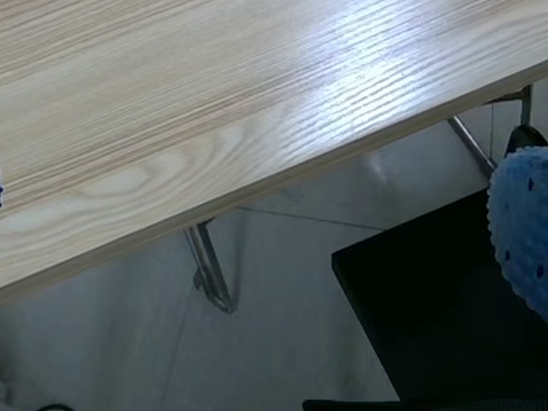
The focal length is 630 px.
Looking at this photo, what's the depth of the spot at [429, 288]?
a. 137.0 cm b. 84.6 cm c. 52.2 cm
c
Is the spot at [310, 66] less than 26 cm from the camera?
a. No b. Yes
a
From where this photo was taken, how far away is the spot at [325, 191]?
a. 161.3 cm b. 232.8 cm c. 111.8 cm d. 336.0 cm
c
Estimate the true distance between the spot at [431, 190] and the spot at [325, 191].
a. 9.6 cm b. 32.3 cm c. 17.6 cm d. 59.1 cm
c
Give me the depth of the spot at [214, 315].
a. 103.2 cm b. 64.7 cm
a
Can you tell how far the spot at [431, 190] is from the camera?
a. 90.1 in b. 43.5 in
b
